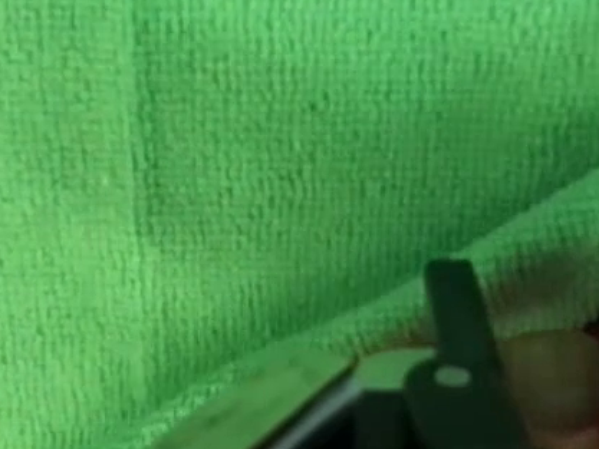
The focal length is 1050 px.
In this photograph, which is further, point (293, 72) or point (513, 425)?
point (293, 72)

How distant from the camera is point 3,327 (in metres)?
0.22

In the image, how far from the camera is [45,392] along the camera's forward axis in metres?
0.22

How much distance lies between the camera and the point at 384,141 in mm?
196

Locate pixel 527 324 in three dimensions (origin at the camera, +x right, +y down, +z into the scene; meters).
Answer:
(0.032, 0.014, 0.146)

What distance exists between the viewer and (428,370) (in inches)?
5.02

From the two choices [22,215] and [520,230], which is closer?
[520,230]

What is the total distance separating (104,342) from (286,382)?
10.0 centimetres

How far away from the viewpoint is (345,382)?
0.408 ft

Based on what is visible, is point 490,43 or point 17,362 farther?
point 17,362

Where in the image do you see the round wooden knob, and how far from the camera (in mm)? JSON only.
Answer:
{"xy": [562, 380], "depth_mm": 124}

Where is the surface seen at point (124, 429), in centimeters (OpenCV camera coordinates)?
(-3.7, 4.3, 22.6)

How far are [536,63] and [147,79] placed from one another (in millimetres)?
71

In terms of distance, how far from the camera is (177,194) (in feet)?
0.67

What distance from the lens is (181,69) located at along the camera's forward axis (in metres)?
0.19

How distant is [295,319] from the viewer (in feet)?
0.70

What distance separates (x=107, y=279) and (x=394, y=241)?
58 mm
